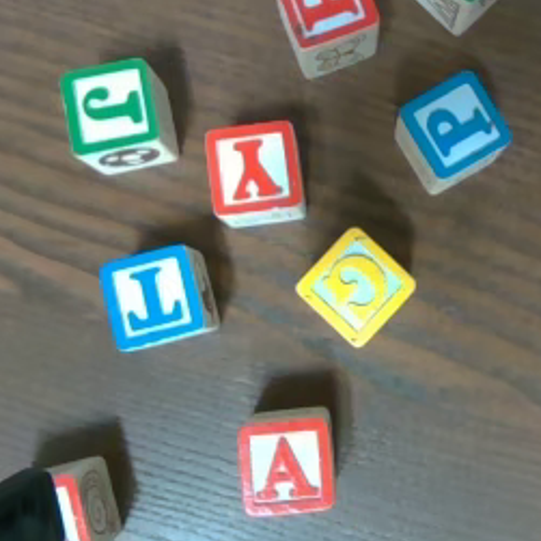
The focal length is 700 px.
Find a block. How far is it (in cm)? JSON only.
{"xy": [354, 287], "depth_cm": 23.5}
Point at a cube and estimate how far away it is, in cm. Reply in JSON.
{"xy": [451, 126], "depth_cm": 24.0}
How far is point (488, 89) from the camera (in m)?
0.273
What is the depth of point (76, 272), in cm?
26.4
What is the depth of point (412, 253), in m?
0.267
